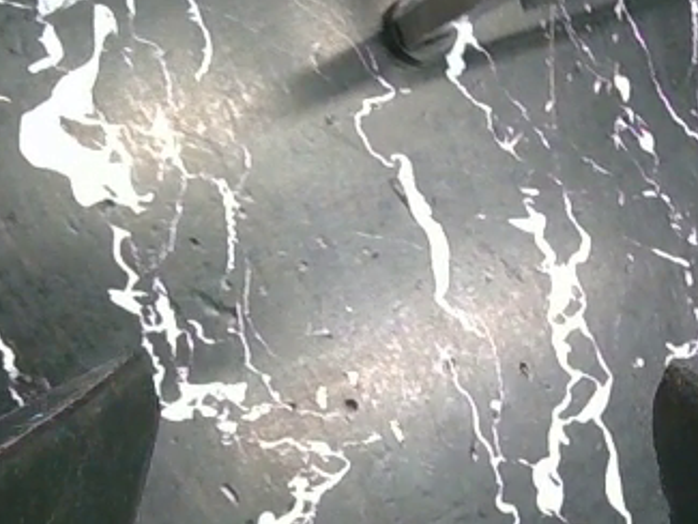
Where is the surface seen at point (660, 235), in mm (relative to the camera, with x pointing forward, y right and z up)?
(307, 116, 10)

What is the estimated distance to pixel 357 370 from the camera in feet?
0.897

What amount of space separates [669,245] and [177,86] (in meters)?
0.185

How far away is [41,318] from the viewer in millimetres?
244

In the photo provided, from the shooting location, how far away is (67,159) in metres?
0.245

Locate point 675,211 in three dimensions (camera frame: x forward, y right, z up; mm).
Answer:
(309, 123, 19)

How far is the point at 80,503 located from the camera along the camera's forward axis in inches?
4.65

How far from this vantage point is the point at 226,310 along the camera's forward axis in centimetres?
26.0

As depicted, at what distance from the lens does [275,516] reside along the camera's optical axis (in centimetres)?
26.7

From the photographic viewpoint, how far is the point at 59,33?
0.243 m

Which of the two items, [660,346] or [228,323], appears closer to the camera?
[228,323]

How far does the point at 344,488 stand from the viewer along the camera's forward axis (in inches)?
10.77

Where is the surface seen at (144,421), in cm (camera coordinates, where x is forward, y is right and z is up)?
(14.6, -3.5, -2.7)

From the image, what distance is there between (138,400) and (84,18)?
14.3 cm

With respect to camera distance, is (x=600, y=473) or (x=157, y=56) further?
(x=600, y=473)

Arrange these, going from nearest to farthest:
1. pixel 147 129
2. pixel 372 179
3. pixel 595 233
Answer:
pixel 147 129 < pixel 372 179 < pixel 595 233

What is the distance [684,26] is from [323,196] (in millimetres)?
154

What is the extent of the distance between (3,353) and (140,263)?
0.147 feet

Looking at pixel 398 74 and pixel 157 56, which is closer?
pixel 157 56

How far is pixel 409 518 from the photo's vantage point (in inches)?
11.05

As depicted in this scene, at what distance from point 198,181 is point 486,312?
10.5cm

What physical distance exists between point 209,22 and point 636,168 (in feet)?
0.521

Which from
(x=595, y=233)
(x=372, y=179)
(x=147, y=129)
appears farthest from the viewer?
(x=595, y=233)
